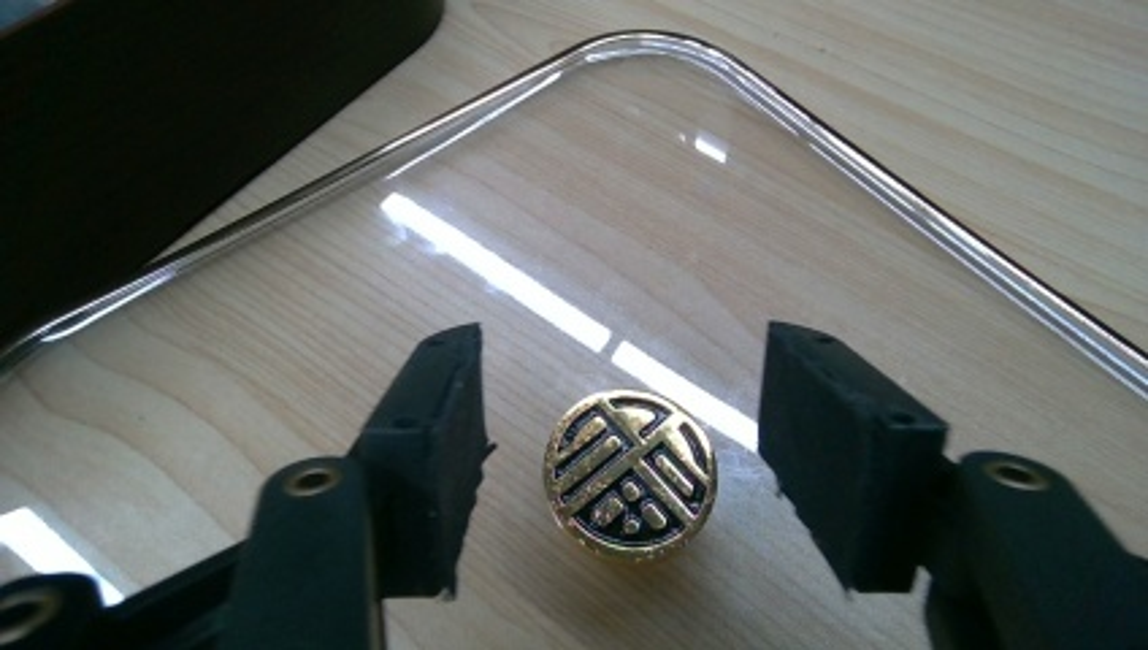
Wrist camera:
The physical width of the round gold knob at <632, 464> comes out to 3.2 cm.
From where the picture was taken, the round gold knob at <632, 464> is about 11.1 cm away.
